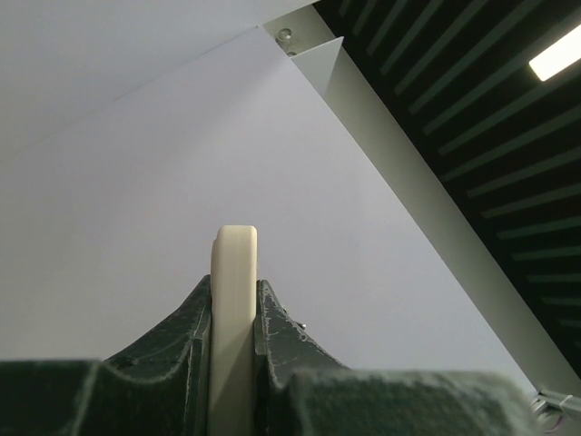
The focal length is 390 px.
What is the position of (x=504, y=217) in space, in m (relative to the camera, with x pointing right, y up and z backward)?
(1.478, 0.002, -2.819)

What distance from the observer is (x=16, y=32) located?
564mm

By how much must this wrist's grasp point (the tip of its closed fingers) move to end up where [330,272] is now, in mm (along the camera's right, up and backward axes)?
(104, -92, -696)

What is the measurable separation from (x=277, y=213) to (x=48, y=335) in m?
0.520

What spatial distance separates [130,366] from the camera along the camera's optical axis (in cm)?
6.6

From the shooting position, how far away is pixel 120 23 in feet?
2.219

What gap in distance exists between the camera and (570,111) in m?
2.244

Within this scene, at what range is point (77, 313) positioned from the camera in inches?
29.02

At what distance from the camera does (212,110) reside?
0.892 metres

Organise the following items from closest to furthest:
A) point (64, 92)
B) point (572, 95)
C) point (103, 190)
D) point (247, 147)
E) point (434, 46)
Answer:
point (64, 92), point (103, 190), point (247, 147), point (572, 95), point (434, 46)

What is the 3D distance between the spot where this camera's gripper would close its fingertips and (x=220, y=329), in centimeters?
4.0

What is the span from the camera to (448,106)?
2.878m

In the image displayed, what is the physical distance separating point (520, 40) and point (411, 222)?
6.758ft

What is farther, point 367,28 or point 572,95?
point 367,28

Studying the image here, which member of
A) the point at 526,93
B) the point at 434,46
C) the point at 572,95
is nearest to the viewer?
the point at 572,95

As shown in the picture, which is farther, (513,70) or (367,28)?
(367,28)

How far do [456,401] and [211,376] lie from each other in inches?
3.08

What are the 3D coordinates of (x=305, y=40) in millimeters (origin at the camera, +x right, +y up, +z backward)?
(107, 1324, -2931)

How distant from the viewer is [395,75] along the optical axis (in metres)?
3.097

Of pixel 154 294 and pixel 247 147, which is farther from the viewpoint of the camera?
pixel 247 147

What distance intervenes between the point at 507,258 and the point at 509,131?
36.14 inches

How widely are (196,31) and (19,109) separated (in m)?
0.390

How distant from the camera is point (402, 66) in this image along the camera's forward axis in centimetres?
300.4

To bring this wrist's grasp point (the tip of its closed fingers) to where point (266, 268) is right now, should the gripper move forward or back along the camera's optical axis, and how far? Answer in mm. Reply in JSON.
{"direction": "forward", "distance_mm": 675}

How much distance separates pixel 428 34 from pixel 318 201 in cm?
237.9

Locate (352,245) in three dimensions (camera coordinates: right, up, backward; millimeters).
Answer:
(134, -61, -866)

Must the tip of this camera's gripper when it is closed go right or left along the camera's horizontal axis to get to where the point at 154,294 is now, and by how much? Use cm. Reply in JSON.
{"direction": "left", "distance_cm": 25.6}
